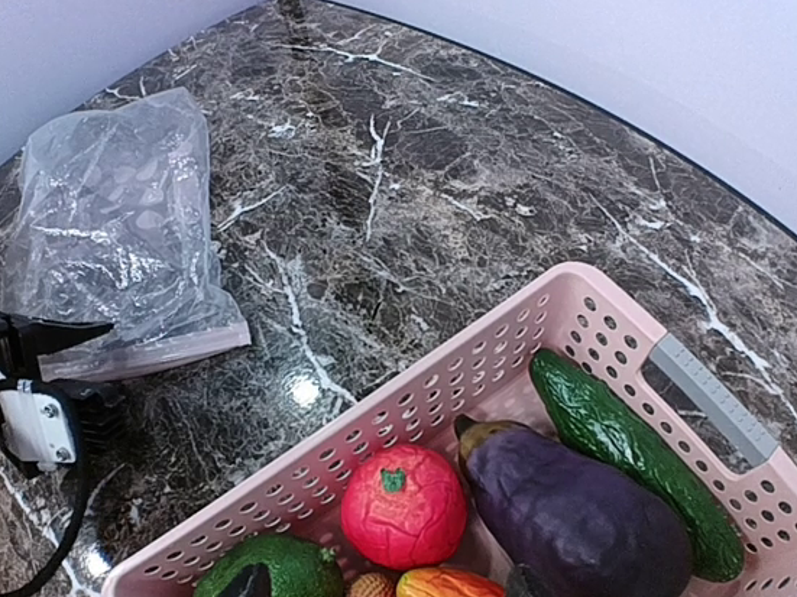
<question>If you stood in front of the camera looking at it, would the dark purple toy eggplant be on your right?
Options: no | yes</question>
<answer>no</answer>
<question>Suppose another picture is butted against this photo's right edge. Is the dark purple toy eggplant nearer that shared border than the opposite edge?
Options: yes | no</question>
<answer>yes</answer>
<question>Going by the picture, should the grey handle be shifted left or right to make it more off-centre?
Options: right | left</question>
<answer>right</answer>
